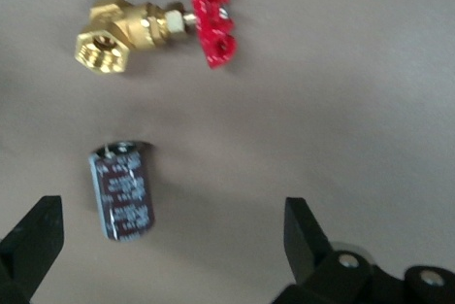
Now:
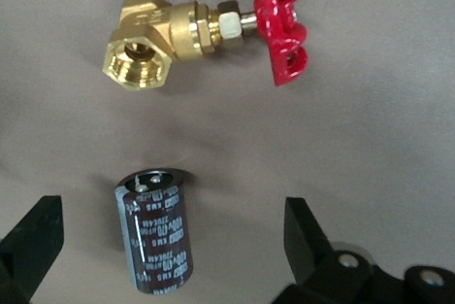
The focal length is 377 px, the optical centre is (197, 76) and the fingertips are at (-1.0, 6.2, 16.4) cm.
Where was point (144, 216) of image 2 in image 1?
[111, 175]
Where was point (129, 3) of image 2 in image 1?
[97, 4]
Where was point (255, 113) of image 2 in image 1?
[203, 93]
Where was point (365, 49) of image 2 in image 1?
[291, 39]
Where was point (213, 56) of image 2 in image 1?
[166, 47]
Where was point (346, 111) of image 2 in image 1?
[278, 91]
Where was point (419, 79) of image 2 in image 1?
[337, 63]
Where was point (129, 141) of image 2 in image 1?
[101, 118]
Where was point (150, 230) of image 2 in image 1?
[116, 187]
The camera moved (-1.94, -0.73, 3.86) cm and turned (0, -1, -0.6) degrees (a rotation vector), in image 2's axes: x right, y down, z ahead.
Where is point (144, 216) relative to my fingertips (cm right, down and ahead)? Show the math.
In image 1: (111, 175)
Lens distortion: small
With the camera's turn undone = (111, 175) rotated by (0, 1, 0.6) degrees = (117, 174)
Disparity in y = 174 - 216 = -42 px
Pixels from centre = 174 - 76 = 98 px
Depth = (focal length * move down - pixels from centre * move ahead) / disparity = (377 * (-0.73) - 98 * 3.86) / (-42) = (-275.21 - 378.28) / (-42) = -653.49 / (-42) = 15.6 cm
Right of the camera = (x - centre x) * depth / focal length = (144 - 197) * 15.6 / 377 = -2.2 cm
Down from the camera = (y - centre y) * depth / focal length = (216 - 76) * 15.6 / 377 = 5.8 cm
Offset = (right, down, depth) - fingertips = (-2.2, 5.8, 15.6) - (-1.0, 6.2, 16.4) = (-1.2, -0.4, -0.8) cm
Between the fingers? yes
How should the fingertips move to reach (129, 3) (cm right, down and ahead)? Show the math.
In image 1: (97, 4)
Lens distortion: small
With the camera's turn undone = (97, 4) rotated by (0, 1, 0.6) degrees = (105, 3)
Disparity in x = 105 - 129 = -24 px
Pixels from centre = 105 - 197 = -92 px
Depth = (focal length * move right - pixels from centre * move ahead) / disparity = (377 * (-1.94) - (-92) * 3.86) / (-24) = (-731.38 - (-355.12)) / (-24) = -376.26 / (-24) = 15.7 cm
Right of the camera = (x - centre x) * depth / focal length = (129 - 197) * 15.7 / 377 = -2.8 cm
Down from the camera = (y - centre y) * depth / focal length = (3 - 76) * 15.7 / 377 = -3.0 cm
Offset = (right, down, depth) - fingertips = (-2.8, -3.0, 15.7) - (-1.0, 6.2, 16.4) = (-1.8, -9.2, -0.7) cm
Between the fingers? no
